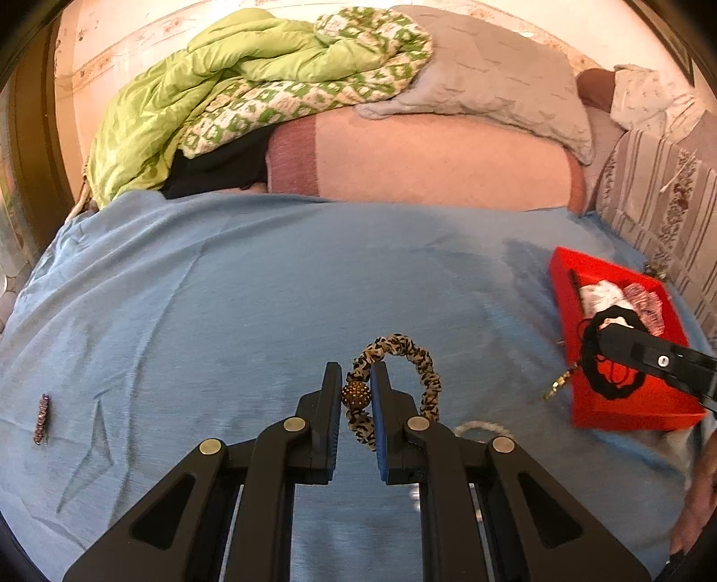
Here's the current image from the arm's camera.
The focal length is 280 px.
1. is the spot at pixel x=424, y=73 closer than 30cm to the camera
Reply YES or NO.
NO
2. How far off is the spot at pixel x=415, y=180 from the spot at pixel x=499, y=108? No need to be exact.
27cm
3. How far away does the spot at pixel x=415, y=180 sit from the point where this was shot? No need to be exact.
49cm
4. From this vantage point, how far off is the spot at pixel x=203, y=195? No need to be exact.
44cm
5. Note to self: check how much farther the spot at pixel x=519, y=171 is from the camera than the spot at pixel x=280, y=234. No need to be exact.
11cm
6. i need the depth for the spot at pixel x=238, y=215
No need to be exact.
41cm
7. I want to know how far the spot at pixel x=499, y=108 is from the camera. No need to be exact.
43cm
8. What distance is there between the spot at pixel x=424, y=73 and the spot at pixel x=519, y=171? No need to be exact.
30cm
